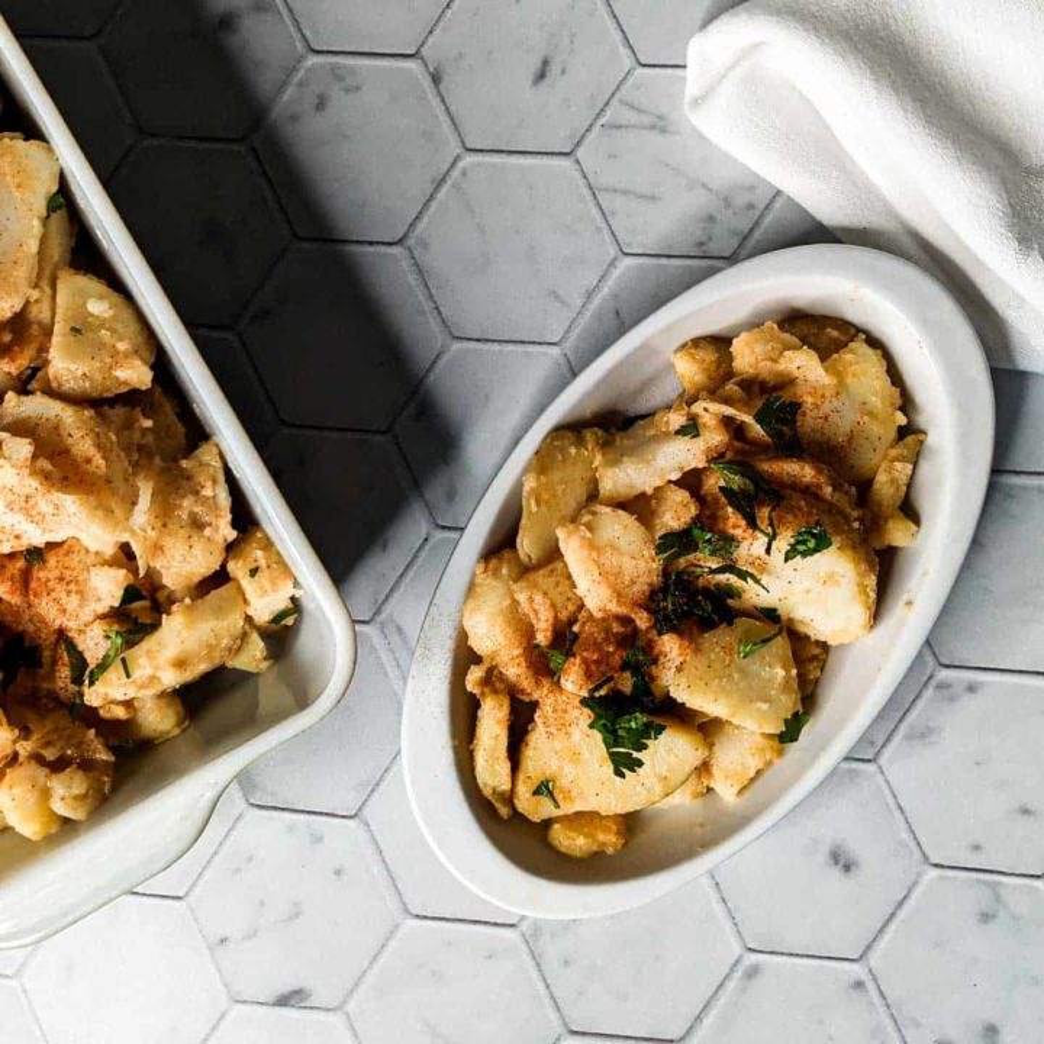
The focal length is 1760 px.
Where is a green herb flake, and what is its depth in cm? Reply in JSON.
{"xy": [621, 730], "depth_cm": 47.4}
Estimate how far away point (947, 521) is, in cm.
47.8
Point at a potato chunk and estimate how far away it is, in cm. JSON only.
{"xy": [592, 764], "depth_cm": 48.8}
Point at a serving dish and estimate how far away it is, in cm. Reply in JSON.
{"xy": [848, 669], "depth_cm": 49.8}
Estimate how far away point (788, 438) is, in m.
0.482
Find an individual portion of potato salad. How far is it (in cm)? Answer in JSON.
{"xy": [685, 582], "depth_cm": 48.4}
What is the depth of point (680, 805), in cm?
51.0
